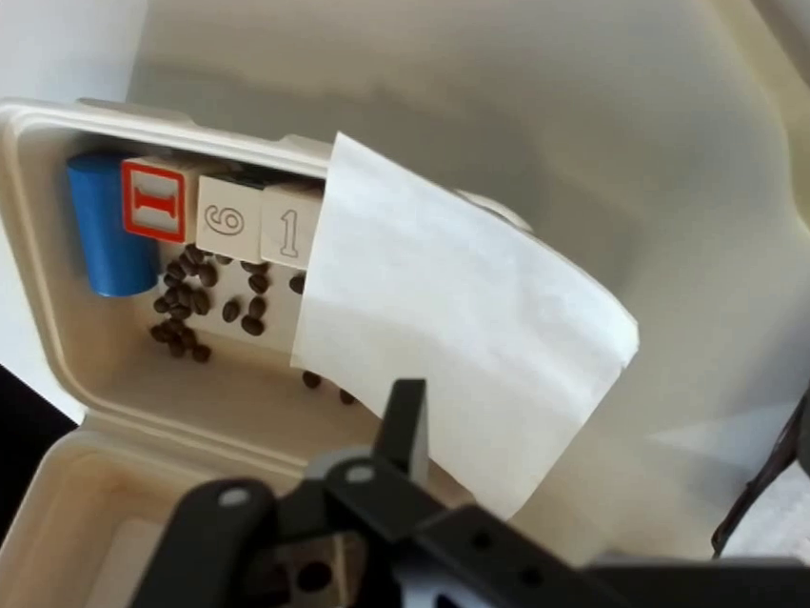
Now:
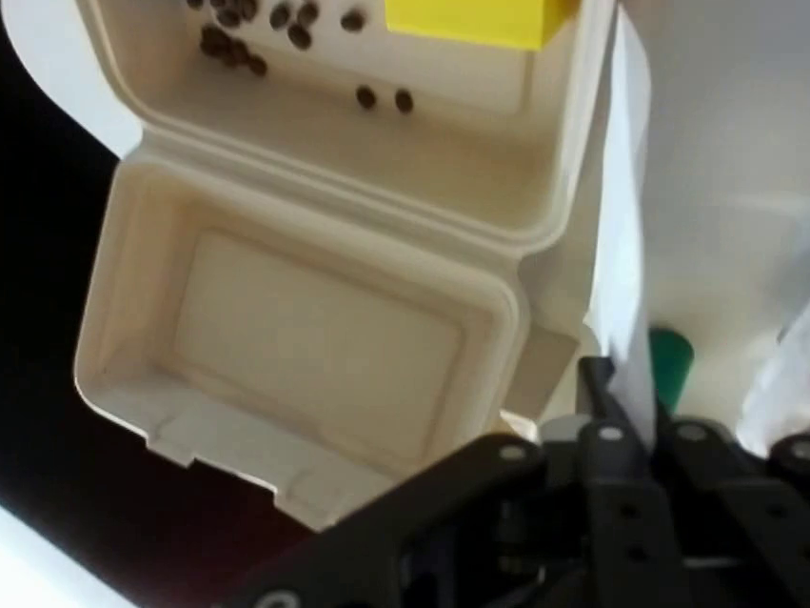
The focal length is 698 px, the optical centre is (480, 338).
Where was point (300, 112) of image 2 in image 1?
[245, 392]
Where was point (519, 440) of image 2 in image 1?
on the gripper
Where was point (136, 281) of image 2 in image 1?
[56, 569]
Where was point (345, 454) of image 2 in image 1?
out of view
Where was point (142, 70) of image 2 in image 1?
[85, 359]
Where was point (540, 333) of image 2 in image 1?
hidden
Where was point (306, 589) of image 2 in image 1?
on the gripper
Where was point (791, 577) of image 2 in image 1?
on the gripper
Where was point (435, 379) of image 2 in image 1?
out of view
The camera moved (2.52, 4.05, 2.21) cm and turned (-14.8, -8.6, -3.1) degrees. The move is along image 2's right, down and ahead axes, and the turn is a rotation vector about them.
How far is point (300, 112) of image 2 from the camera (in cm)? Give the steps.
Match in image 1: (245, 392)
Lens distortion: small
With the camera's turn undone = (245, 392) rotated by (14.8, 8.6, 3.1) degrees = (357, 202)
Parallax in y = 202 - 112 = 90 px
Pixels from centre = 202 - 338 = -136 px
Depth = (focal length * move down - pixels from centre * move ahead) / parallax = (698 * 4.05 - (-136) * 2.21) / 90 = (2826.9 - (-300.56)) / 90 = 3127.46 / 90 = 34.7 cm
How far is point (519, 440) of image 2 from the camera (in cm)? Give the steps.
Match in image 1: it moves with the camera, so can't triangulate
Depth by eye ~ 12.5 cm
